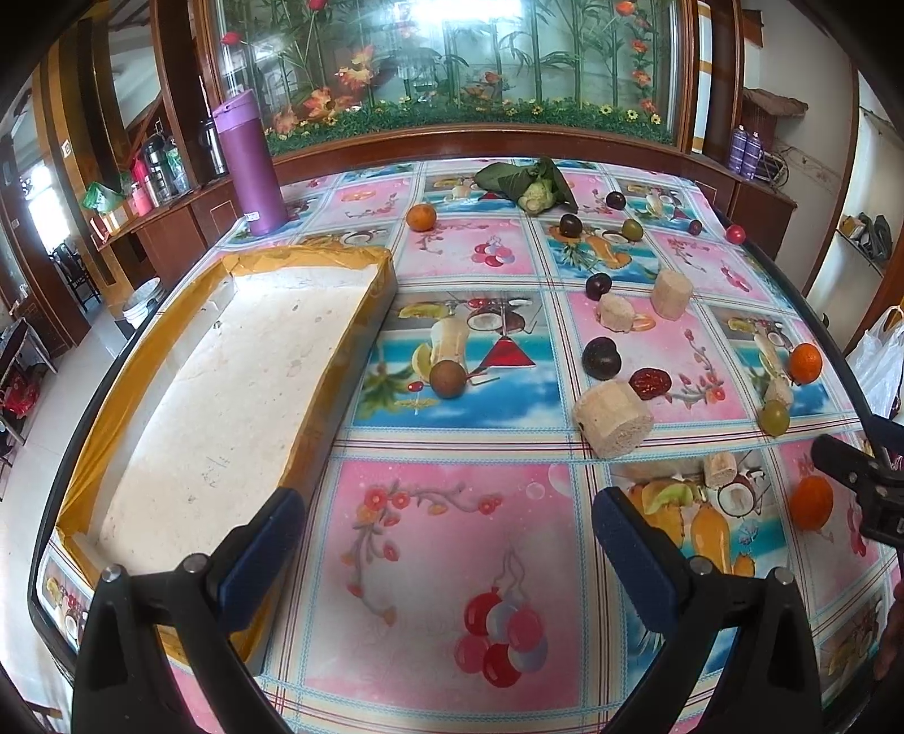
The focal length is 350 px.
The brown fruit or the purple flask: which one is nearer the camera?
The brown fruit
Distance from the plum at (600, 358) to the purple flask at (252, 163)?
Roughly 477 mm
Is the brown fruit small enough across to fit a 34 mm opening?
Yes
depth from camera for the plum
Roughly 194 mm
